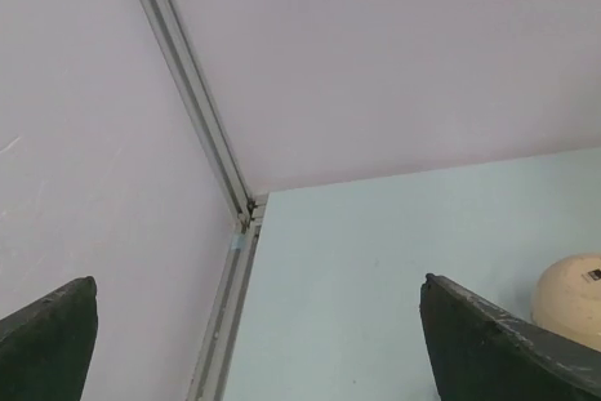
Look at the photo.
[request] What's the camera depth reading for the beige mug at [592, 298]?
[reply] 46.2 centimeters
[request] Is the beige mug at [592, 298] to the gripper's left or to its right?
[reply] Right
